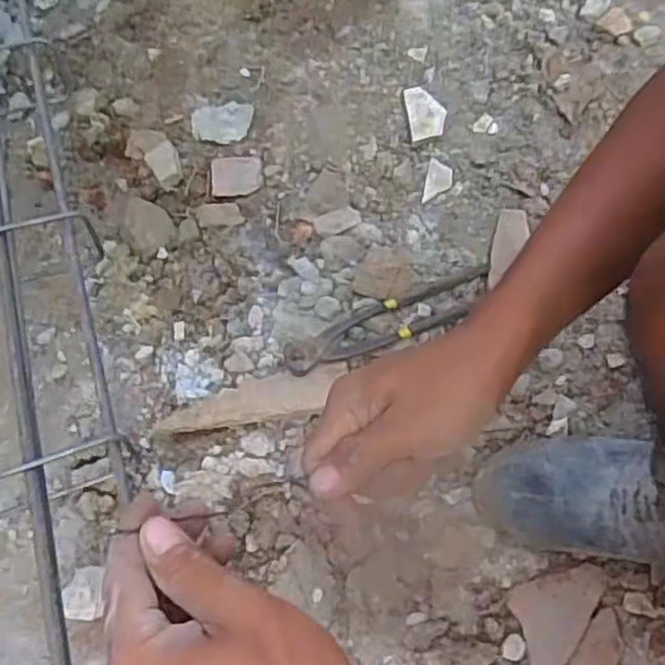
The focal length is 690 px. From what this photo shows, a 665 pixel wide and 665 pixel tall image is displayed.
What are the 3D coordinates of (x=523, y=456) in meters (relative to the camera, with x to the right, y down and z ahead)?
(0.161, 0.104, 0.582)

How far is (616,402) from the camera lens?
640 mm

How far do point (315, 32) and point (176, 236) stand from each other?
32.8 cm

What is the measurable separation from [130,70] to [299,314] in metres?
0.446

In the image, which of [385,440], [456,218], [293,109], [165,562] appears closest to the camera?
[165,562]

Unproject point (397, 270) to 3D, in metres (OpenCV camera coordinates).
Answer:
(0.066, -0.062, 0.698)

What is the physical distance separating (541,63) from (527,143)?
0.404 ft

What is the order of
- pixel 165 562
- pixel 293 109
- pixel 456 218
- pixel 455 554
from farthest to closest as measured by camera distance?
1. pixel 293 109
2. pixel 456 218
3. pixel 455 554
4. pixel 165 562

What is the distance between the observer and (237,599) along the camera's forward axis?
0.821 ft

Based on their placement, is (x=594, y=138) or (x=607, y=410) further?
(x=594, y=138)

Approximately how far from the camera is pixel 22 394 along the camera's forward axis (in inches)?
18.52

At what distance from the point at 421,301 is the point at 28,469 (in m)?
0.399

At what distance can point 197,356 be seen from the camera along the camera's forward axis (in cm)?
70.8

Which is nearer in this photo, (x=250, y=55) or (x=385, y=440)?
(x=385, y=440)

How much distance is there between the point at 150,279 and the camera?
2.495ft

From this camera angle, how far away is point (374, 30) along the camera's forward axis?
0.864 m

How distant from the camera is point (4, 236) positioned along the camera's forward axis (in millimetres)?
529

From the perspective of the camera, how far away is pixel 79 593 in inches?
22.20

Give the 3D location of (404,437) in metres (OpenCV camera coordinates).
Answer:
(0.034, 0.050, 0.329)

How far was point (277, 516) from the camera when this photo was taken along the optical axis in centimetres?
60.9

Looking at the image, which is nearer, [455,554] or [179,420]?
[455,554]

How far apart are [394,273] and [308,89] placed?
293 millimetres
